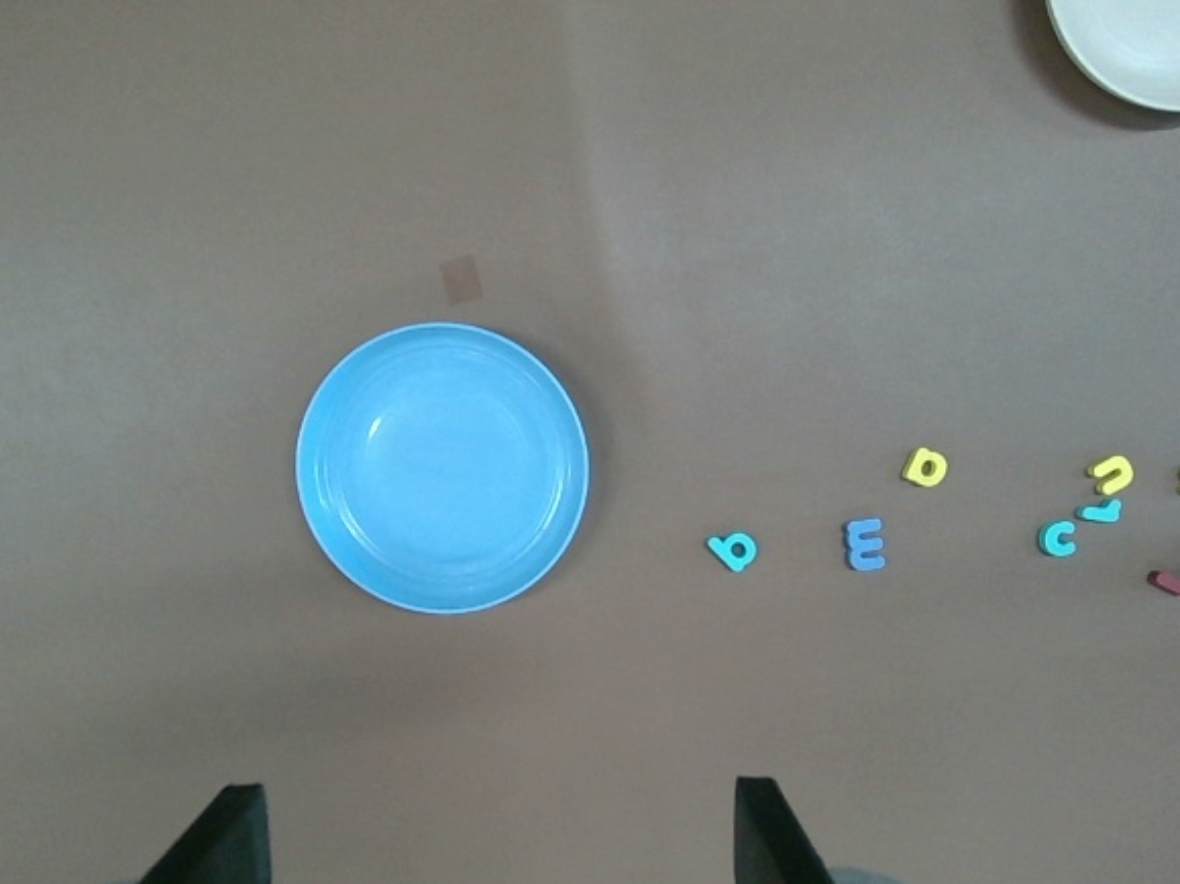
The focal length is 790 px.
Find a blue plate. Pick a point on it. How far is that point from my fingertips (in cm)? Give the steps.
Where the fingertips would meet: pixel (505, 796), depth ~ 16.4 cm
Blue plate: pixel (441, 457), depth ~ 55.3 cm
Forward = object depth - fingertip depth = 55.3 - 16.4 = 38.9 cm
Right of the fingertips ~ -6.9 cm
Down from the fingertips ~ -9.1 cm
Straight-line distance = sqrt(forward**2 + right**2 + down**2) = sqrt(38.9**2 + (-6.9)**2 + (-9.1)**2) = 40.5 cm
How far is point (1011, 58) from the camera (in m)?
0.518
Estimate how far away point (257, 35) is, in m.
0.520
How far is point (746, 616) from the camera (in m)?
0.570
